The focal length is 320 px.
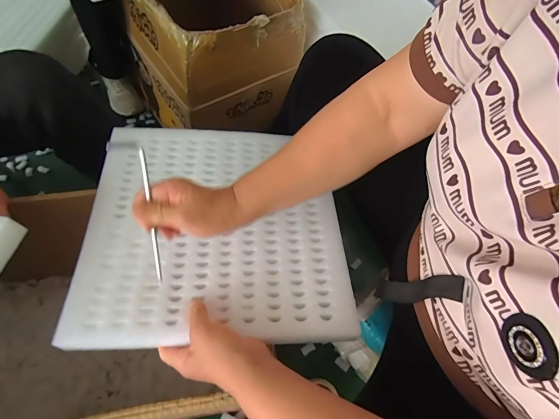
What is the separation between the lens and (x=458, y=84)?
276 millimetres

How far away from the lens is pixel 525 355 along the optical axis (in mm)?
183

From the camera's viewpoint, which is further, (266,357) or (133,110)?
(133,110)

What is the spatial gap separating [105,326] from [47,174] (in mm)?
717

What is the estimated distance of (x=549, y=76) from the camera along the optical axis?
0.636 feet

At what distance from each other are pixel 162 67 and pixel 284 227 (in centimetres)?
52.8

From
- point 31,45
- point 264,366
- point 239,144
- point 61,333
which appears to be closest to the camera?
point 264,366

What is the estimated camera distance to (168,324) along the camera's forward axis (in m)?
0.37

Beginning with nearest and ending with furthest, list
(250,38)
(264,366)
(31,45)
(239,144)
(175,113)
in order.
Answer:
(264,366)
(239,144)
(250,38)
(175,113)
(31,45)

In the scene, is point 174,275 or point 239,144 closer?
point 174,275

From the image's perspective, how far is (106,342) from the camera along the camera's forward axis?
35.8 cm

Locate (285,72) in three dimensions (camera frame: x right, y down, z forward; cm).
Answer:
(1.2, -34.5, 81.4)

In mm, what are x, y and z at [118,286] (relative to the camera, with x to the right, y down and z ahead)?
(-198, 94, 385)

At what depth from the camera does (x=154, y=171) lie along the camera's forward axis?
47.7 cm

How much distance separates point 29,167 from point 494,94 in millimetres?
1040

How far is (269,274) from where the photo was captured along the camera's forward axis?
407 mm

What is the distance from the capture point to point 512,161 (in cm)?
21.7

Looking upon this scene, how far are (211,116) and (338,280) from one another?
0.53 metres

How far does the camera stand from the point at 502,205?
21.5 centimetres

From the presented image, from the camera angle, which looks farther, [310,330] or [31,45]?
[31,45]

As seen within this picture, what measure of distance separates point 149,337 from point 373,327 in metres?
0.33

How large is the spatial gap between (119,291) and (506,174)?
0.40 m

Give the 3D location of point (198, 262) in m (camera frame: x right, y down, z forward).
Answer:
(-0.106, 0.069, 0.414)
